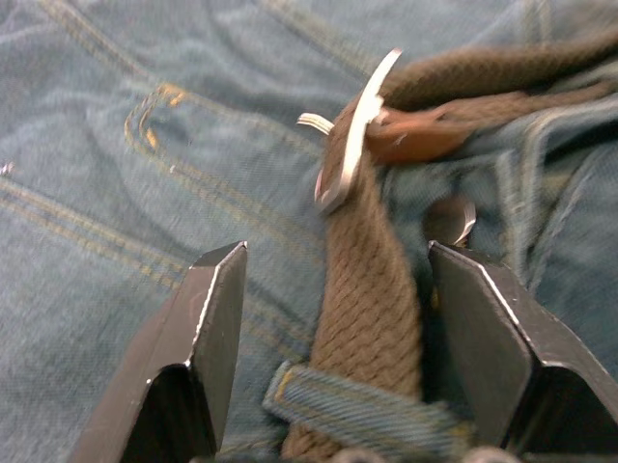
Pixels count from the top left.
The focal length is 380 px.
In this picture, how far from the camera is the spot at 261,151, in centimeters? 15.4cm
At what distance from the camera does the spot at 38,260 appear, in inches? 5.1in
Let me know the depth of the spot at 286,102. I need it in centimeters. 16.8cm
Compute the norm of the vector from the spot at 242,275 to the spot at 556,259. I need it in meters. 0.084m
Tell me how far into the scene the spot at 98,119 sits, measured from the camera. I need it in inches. 7.0in
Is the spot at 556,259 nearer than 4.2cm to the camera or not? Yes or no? no
